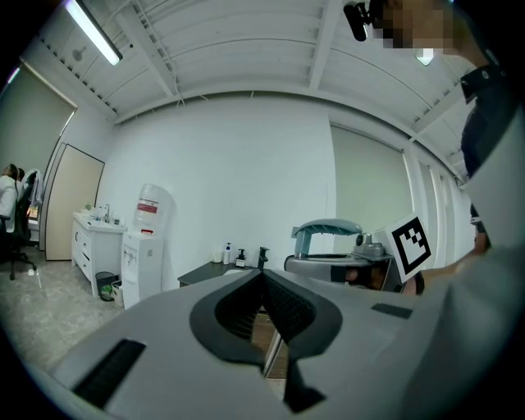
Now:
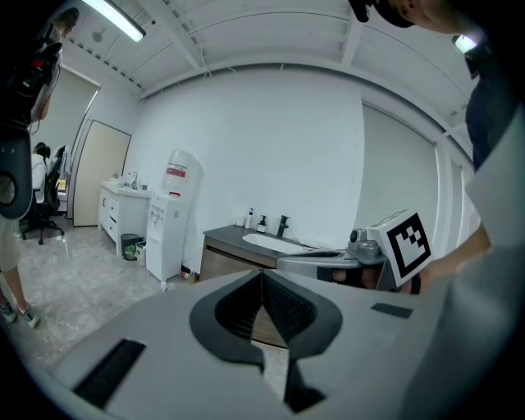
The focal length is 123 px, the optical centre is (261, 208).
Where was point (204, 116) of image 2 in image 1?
[176, 147]
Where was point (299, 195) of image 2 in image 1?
[275, 224]
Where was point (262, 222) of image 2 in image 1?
[241, 256]
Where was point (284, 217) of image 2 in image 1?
[262, 249]
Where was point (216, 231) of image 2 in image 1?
[193, 273]
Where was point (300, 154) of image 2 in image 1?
[273, 182]
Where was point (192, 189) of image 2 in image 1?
[165, 226]
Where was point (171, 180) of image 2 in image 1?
[143, 217]
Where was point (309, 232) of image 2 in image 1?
hidden
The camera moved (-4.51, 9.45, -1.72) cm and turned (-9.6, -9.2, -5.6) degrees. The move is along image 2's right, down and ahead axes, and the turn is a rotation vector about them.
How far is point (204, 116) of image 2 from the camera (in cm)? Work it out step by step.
Same point in image 1: (176, 147)
Lens distortion: too large to triangulate
Depth ≈ 124.7 cm
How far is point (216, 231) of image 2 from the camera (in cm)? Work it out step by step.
Same point in image 1: (193, 273)
Lens distortion: too large to triangulate
Depth ≈ 73.8 cm
